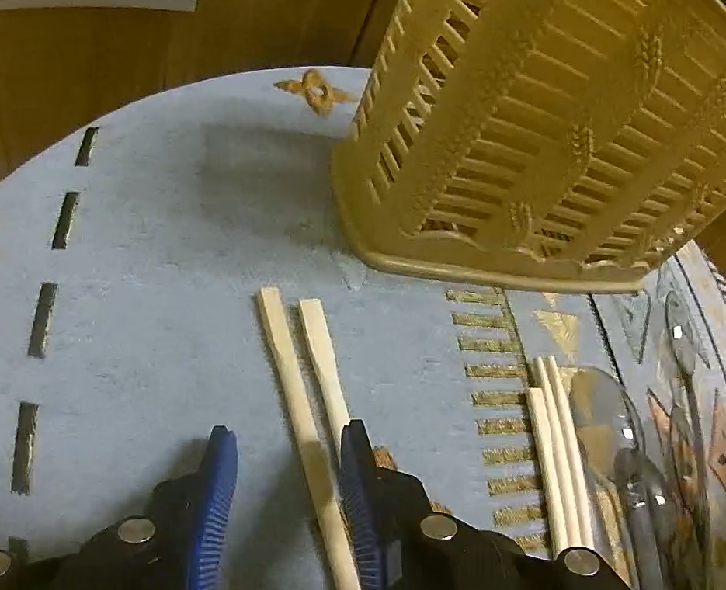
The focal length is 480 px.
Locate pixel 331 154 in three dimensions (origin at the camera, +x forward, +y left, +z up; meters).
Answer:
(0.212, 0.013, 0.064)

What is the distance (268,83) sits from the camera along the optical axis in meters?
0.23

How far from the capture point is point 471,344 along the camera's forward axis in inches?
7.12

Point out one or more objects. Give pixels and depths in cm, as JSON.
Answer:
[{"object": "beige slotted utensil holder", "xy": [562, 117], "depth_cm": 13.0}, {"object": "blue patterned tablecloth", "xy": [135, 304], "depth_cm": 14.1}]

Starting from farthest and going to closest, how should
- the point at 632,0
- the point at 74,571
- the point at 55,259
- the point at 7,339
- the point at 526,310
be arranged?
the point at 526,310 → the point at 55,259 → the point at 7,339 → the point at 632,0 → the point at 74,571

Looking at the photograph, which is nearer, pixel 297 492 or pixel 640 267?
pixel 297 492

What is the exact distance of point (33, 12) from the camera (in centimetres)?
19.5

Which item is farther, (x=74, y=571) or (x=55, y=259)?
(x=55, y=259)

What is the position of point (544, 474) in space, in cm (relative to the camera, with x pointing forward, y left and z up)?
(16.0, -6.9, -6.5)

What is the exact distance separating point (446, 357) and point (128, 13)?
0.830 feet

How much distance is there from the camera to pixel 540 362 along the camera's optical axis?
183 mm

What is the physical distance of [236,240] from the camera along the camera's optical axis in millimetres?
169

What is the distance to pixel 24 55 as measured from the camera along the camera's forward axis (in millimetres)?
217

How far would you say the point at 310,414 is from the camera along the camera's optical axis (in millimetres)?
142

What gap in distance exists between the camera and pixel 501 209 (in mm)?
167

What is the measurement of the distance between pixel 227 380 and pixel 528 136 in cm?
12.0

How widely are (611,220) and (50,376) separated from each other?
0.694 ft

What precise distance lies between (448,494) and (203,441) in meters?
0.08
